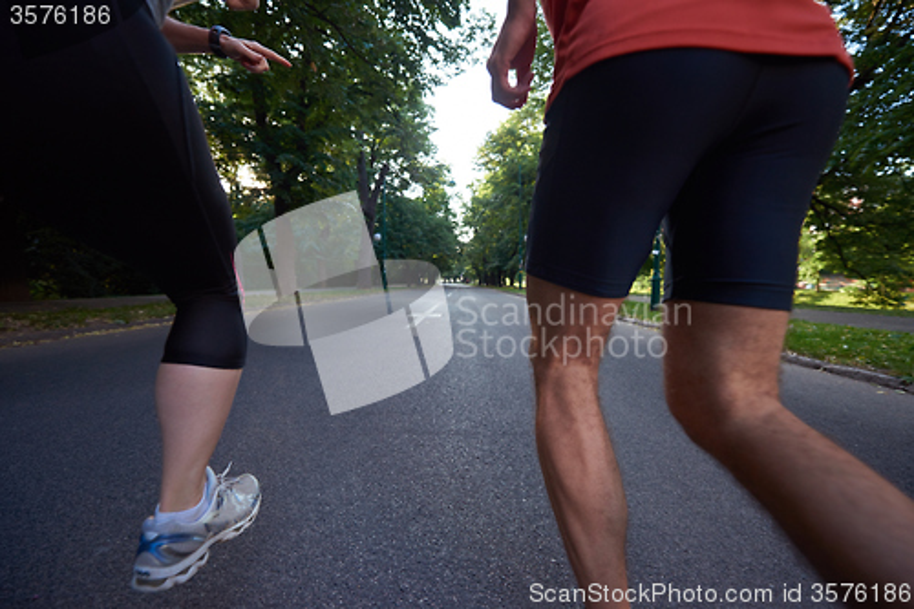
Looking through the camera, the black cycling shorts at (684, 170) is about 56.6 cm away.
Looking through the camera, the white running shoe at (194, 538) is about 79.3 cm away.
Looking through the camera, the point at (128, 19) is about 62.6 cm away.
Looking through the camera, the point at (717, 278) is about 59.3 cm away.
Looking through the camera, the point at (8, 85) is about 58.2 cm away.
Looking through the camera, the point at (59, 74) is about 59.9 cm away.
